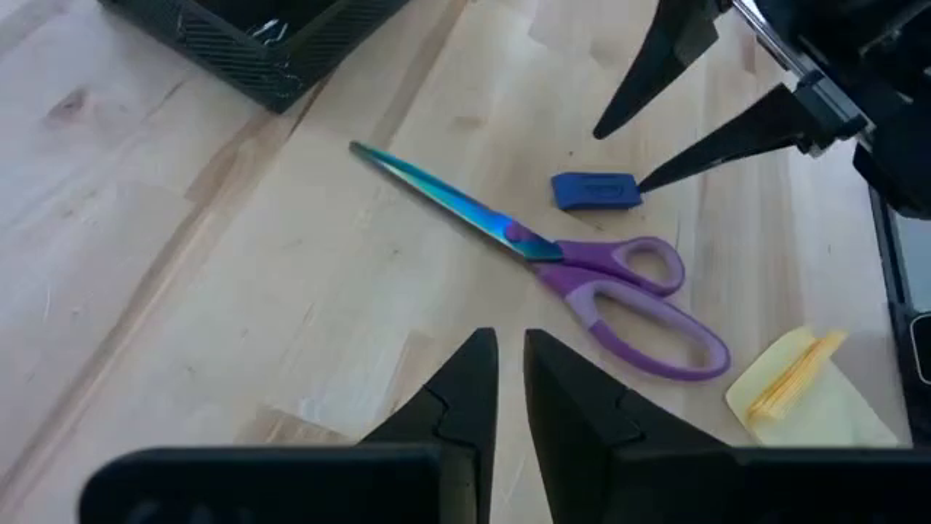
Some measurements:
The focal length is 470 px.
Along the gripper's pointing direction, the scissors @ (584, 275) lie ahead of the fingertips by 117 mm.
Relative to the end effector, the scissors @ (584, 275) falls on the right.
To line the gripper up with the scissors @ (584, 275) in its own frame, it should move 45 mm to the right and 27 mm down.
